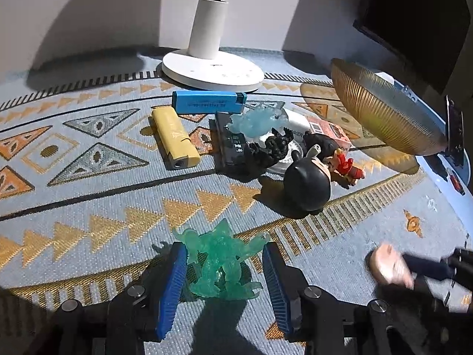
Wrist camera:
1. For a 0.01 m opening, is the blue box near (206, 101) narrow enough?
no
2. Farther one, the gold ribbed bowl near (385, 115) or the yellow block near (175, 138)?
the gold ribbed bowl
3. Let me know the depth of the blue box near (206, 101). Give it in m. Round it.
0.22 m
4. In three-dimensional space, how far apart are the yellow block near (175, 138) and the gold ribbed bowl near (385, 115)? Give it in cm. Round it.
27 cm
